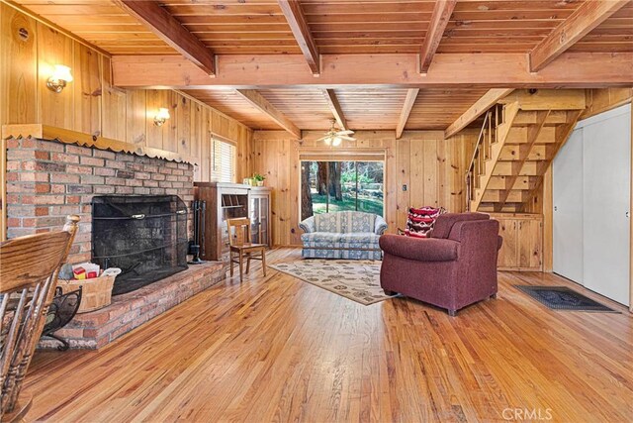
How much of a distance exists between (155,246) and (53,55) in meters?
2.02

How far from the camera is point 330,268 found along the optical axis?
17.9ft

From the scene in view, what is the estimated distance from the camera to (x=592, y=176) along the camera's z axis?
4.20 meters

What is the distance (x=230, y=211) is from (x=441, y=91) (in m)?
3.85

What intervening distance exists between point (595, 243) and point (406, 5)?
12.1 ft

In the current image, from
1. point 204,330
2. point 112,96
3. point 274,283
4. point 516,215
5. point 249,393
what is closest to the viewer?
point 249,393

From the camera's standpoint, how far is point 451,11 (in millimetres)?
2320

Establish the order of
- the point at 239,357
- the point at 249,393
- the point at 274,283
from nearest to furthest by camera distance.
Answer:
the point at 249,393 → the point at 239,357 → the point at 274,283

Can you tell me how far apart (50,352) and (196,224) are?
2.60 meters

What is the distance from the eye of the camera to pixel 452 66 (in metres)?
3.37

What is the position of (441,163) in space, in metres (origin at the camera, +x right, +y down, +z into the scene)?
(2.68, -1.02, 7.35)

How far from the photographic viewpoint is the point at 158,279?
3604 millimetres

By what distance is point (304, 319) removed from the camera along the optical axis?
10.4ft

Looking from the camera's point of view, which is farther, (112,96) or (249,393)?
(112,96)

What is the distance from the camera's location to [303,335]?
2781 mm

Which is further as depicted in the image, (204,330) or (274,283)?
(274,283)

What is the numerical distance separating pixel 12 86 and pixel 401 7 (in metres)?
2.91

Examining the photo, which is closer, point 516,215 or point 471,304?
point 471,304

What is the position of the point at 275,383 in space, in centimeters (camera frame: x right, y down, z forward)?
(-24, 103, 205)

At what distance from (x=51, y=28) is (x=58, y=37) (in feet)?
0.26

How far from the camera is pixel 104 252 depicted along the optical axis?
10.5 ft

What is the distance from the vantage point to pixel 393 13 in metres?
2.61

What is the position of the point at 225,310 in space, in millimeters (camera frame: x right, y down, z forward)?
(-900, 973, 3377)
